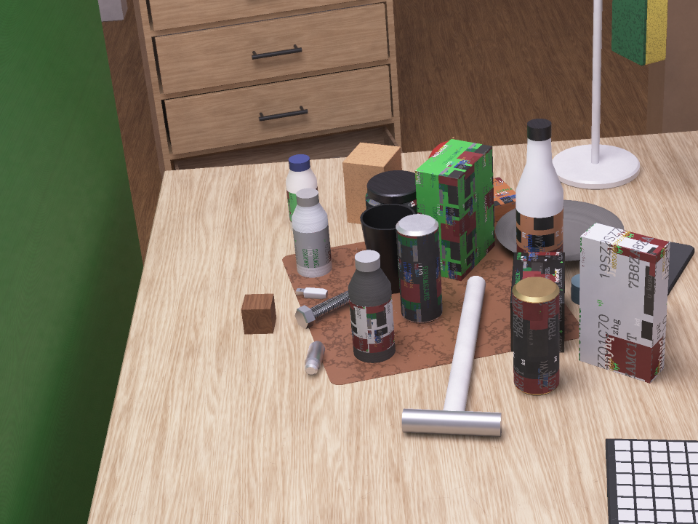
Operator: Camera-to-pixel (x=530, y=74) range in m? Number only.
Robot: 4.03
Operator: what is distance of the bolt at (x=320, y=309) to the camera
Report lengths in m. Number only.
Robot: 1.76
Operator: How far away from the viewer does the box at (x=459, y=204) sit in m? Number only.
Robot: 1.77
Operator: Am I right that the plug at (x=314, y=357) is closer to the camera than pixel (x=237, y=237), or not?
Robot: Yes
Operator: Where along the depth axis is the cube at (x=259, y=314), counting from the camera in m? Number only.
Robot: 1.74
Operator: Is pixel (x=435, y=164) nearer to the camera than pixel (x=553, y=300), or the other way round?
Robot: pixel (x=553, y=300)
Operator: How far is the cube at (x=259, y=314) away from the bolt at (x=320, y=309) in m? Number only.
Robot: 0.08
